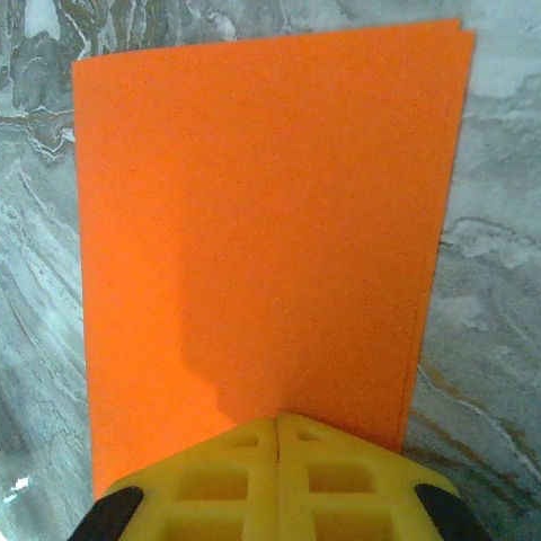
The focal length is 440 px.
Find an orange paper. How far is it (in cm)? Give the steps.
Location: (264, 177)
Endpoints: (269, 38), (292, 411)
Span in the image = √((292 − 269)² + (411 − 38)²) = 374 px
Actual span ≈ 7.2 cm
Distance from the camera = focal length × actual span / span in the image = 440 × 7.2 / 374 = 8.5 cm
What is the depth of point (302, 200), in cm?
8.0
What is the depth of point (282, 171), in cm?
8.1
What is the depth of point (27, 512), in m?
0.21
